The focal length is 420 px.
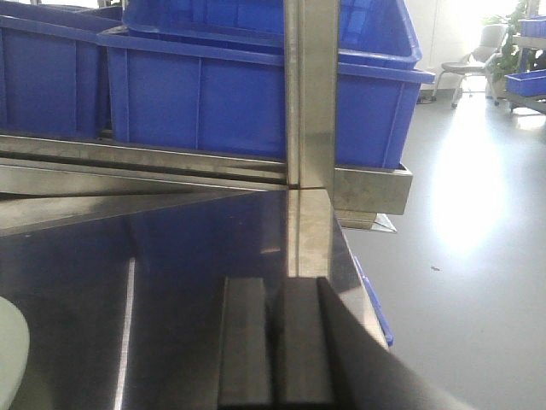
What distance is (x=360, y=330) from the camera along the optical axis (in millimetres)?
89

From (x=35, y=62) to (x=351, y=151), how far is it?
0.48 meters

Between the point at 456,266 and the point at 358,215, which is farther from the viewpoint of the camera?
the point at 456,266

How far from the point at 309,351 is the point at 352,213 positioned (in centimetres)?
59.0

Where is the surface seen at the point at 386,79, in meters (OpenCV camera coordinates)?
(0.159, -0.157, 0.598)

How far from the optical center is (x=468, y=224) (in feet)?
7.08

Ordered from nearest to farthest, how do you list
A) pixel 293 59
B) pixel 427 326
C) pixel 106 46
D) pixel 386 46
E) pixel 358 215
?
1. pixel 293 59
2. pixel 106 46
3. pixel 358 215
4. pixel 386 46
5. pixel 427 326

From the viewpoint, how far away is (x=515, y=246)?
1.99m

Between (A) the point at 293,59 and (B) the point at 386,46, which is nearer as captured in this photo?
(A) the point at 293,59

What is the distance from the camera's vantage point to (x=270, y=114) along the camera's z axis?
0.62m

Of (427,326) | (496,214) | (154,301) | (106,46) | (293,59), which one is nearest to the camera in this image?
(154,301)

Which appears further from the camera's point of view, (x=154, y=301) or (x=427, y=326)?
(x=427, y=326)

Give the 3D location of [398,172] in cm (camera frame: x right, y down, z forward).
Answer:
(18.9, -2.6, 63.4)

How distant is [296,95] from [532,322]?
1.46 meters

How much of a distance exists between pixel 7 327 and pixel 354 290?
0.859ft

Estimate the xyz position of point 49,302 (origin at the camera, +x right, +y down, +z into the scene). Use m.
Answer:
(-0.186, 0.094, 0.355)

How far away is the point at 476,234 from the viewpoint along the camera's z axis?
207.8 centimetres

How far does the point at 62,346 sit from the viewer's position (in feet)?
1.00

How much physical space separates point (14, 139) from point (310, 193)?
0.41 m

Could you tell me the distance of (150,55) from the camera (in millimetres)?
586

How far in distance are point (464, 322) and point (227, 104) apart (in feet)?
4.27

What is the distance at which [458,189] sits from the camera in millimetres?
2552

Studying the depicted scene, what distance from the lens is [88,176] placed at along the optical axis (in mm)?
565
